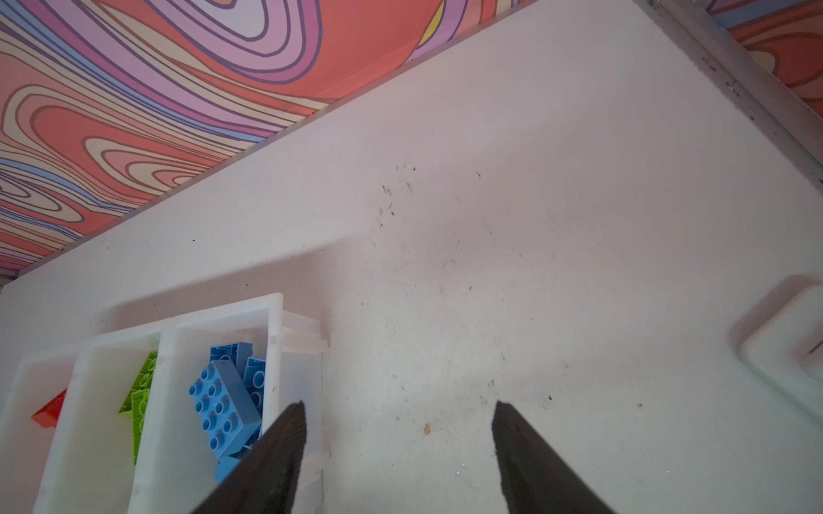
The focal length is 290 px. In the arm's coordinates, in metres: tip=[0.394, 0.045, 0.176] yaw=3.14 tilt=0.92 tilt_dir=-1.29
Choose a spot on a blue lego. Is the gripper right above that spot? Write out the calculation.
Blue lego: pixel (229, 416)
Going straight down, the gripper lands at: (462, 398)
Gap right in the image ≈ -0.167 m
Gap up in the image ≈ -0.010 m
Image right, in the arm's axes = (cos(yaw), sin(yaw)) = (cos(3.14), sin(3.14)) = (-1.000, 0.002)
Image up, in the arm's axes = (-sin(yaw), cos(yaw)) = (-0.002, -1.000)
Move = gap right * image right + gap up * image up = -0.167 * (-1.000, 0.002) + (-0.010) * (-0.002, -1.000) = (0.167, 0.010) m
Goal = tip + move = (0.394, 0.045) + (0.167, 0.010) = (0.561, 0.055) m
Distance to move = sqrt(0.167^2 + 0.010^2) = 0.167 m
Lined up (within 0.02 m)? 0.167 >= 0.02, so no
